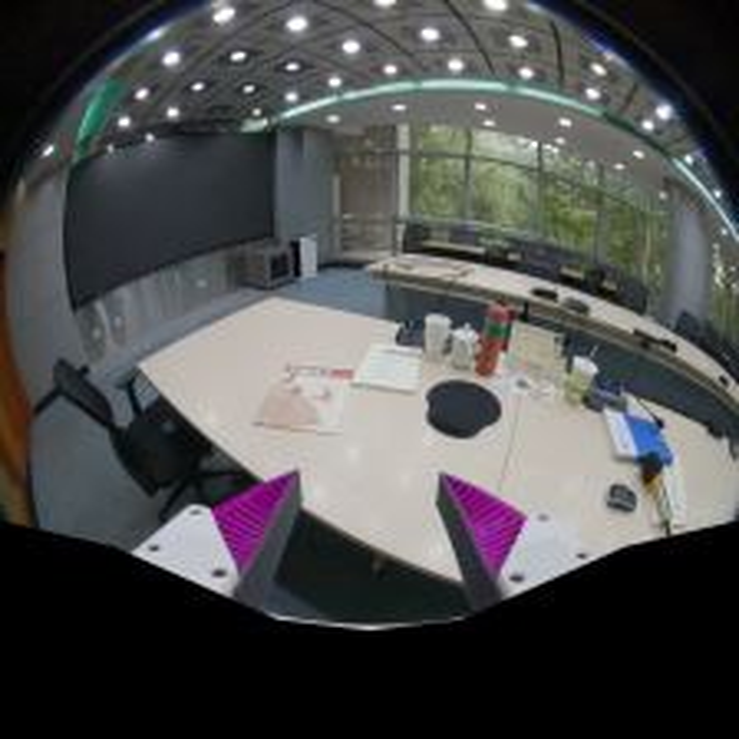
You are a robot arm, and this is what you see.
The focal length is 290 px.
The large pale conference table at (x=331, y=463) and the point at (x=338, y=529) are 0.16 m apart.
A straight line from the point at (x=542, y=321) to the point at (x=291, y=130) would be 4.93 m long.
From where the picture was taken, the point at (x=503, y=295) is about 1.79 m away.
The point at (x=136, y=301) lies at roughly 2.88 m from the camera.
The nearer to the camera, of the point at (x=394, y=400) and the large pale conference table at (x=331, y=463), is the large pale conference table at (x=331, y=463).
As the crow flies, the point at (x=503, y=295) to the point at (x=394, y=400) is 1.45 m.
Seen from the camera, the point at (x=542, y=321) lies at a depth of 1.91 m.
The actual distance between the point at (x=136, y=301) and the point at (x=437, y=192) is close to 5.33 m.
